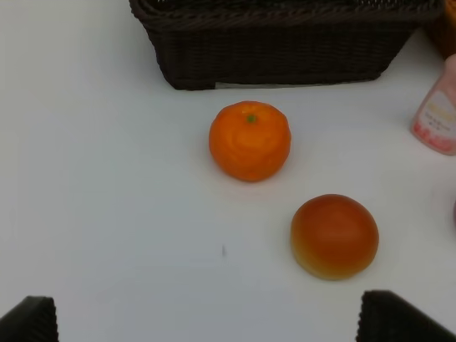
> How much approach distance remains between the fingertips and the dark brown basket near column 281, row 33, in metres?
Roughly 0.357m ahead of the tips.
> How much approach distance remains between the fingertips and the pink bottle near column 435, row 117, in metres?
Roughly 0.321m ahead of the tips.
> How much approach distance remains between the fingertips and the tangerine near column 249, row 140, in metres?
Roughly 0.291m ahead of the tips.
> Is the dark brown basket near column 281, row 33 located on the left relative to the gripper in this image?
no
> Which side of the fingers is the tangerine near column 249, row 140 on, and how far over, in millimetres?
Should be 44mm to the right.
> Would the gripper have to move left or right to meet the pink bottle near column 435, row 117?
It's right for the pink bottle near column 435, row 117.
